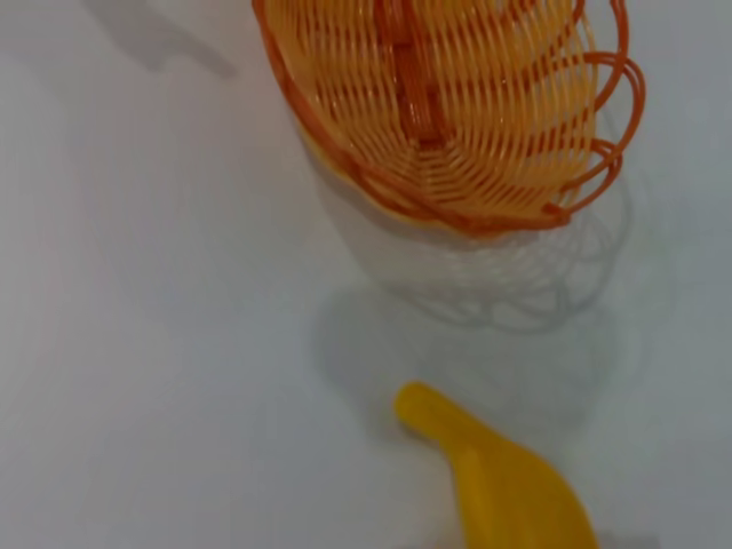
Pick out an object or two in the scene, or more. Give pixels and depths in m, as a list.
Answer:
- basket (458, 103): 0.253 m

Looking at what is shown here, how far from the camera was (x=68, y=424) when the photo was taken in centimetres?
19.8

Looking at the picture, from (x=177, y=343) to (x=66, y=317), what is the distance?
3.3cm

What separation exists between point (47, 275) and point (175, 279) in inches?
1.46

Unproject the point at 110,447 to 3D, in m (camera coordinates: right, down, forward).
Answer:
(-0.074, 0.049, 0.198)

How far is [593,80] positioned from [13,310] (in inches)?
7.82

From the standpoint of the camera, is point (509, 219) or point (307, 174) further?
point (307, 174)

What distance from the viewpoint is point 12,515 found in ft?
0.614

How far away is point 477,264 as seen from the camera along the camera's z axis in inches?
9.45

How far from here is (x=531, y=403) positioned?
8.90 inches

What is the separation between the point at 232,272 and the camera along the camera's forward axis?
222mm

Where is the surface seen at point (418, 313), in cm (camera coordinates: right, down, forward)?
(1.5, 1.3, 22.9)

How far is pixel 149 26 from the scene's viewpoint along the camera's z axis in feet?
0.816

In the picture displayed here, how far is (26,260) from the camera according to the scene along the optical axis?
21.2cm

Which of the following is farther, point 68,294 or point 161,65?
point 161,65

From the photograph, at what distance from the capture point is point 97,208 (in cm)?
22.2

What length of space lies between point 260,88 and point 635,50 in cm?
15.6
